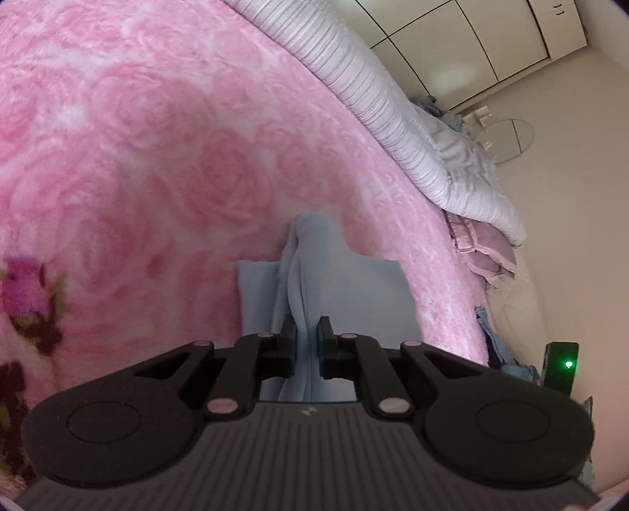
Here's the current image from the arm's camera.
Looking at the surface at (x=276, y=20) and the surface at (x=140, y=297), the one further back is the surface at (x=276, y=20).
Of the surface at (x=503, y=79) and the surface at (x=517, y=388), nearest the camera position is the surface at (x=517, y=388).
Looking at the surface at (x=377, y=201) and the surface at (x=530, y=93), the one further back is the surface at (x=530, y=93).
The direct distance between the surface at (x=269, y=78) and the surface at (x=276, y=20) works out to 7.5 in.
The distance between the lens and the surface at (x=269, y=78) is 15.4 in.
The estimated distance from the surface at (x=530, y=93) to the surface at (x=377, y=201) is 81.2 in.
